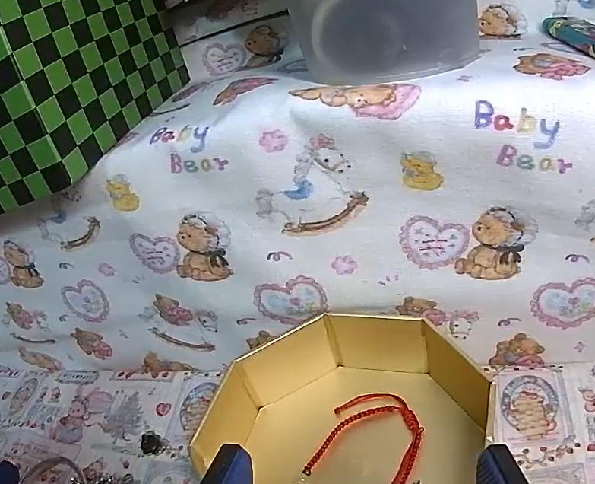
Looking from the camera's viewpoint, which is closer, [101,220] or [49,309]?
[101,220]

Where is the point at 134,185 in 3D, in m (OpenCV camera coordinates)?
(-0.074, -0.027, 0.202)

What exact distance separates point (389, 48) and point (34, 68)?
14.1 centimetres

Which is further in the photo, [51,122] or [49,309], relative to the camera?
[49,309]

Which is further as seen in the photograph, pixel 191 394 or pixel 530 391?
pixel 191 394

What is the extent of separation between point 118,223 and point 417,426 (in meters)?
0.171

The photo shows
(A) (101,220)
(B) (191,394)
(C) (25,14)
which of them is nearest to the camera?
(C) (25,14)

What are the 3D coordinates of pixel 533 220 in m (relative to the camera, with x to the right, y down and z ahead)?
(0.092, -0.011, 0.168)

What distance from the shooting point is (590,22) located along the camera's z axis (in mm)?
195

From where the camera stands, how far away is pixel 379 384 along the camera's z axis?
222 mm

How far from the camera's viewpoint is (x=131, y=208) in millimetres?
209

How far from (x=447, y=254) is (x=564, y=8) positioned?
0.513 ft

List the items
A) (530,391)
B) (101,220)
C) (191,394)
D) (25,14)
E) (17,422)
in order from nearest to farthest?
(25,14), (530,391), (101,220), (191,394), (17,422)

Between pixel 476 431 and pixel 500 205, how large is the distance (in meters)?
0.101

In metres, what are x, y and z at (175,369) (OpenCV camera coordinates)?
(-0.080, 0.078, 0.284)

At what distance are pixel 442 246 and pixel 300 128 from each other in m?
0.076

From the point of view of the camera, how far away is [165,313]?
251mm

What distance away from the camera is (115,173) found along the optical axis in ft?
0.660

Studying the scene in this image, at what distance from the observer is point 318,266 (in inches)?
8.18

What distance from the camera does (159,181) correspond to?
19.9 centimetres

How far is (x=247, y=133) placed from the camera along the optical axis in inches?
7.03

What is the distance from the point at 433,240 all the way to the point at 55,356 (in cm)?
27.6

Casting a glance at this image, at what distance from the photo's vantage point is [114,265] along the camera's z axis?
0.784 ft
